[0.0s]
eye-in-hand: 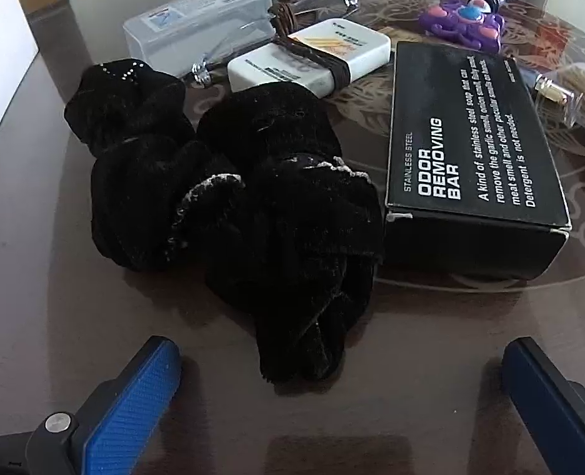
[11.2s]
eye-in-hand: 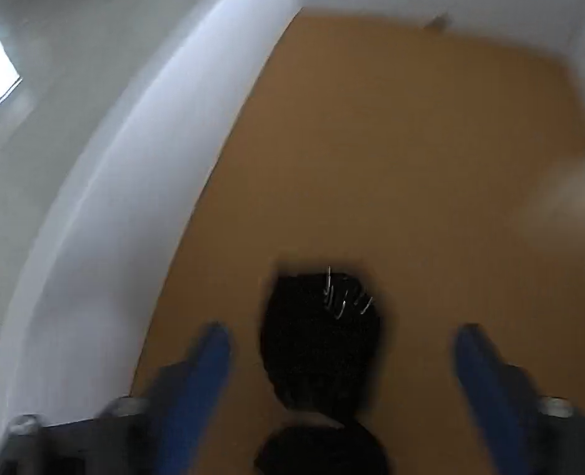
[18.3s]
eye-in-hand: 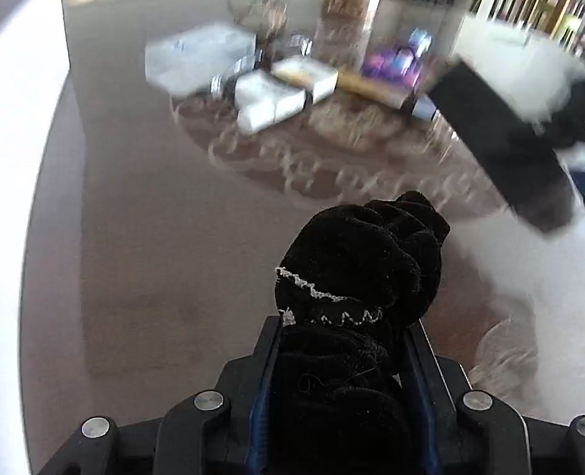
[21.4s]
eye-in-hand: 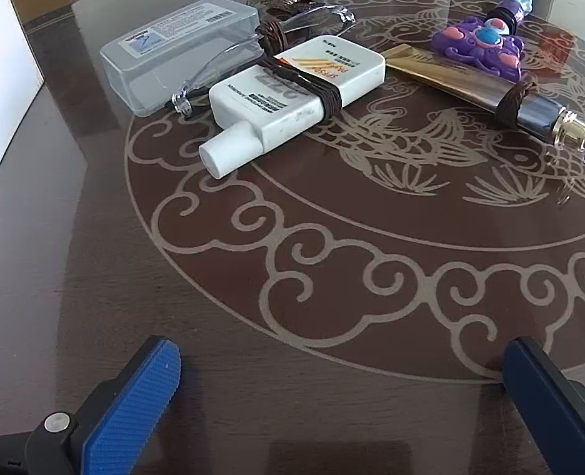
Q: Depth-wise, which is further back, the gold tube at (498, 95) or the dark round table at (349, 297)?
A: My answer is the gold tube.
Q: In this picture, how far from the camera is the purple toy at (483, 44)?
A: 18.8 centimetres, roughly.
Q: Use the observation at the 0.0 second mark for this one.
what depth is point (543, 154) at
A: The depth is 11.2 centimetres.
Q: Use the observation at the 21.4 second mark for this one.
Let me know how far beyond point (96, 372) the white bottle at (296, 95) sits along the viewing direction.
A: Something like 5.1 centimetres.
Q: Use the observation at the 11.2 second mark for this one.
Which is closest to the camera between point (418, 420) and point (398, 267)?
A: Point (418, 420) is the nearer one.
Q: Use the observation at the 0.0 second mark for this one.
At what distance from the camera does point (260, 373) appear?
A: Roughly 11.8 centimetres from the viewpoint.
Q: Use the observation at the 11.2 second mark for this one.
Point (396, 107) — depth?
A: Depth: 29.0 centimetres.
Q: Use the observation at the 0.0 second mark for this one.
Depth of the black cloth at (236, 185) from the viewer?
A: That's 11.5 centimetres.
